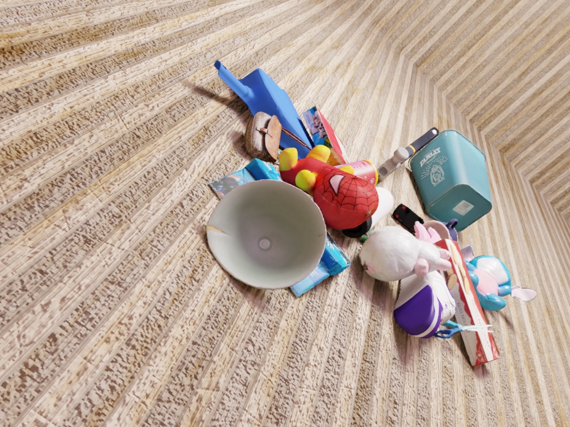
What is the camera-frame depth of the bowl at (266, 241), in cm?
86.5
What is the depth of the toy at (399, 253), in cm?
110.4
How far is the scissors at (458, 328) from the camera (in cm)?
114.1
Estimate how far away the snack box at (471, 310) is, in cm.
122.4
